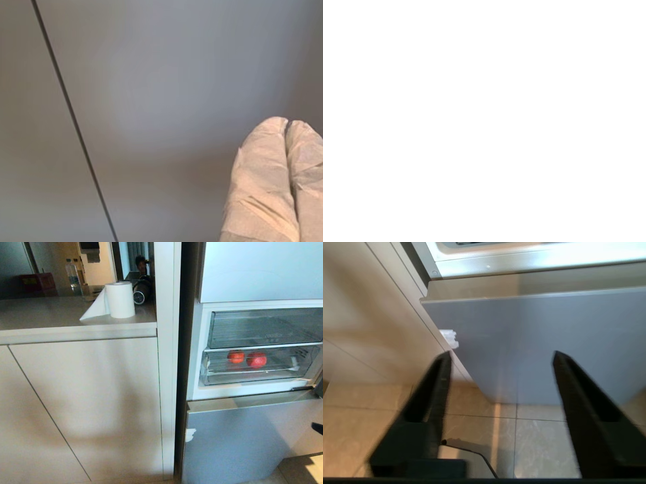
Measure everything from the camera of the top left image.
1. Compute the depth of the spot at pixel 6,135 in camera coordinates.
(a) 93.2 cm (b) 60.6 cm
b
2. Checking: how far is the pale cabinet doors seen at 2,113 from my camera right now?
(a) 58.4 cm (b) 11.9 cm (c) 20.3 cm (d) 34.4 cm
a
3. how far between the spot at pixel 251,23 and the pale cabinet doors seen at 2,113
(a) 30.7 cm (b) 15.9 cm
a
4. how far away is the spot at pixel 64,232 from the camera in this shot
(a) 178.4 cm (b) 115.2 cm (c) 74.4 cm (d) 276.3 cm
c
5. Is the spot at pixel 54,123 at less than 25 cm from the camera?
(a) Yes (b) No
b
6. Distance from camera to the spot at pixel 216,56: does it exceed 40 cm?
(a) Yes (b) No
a
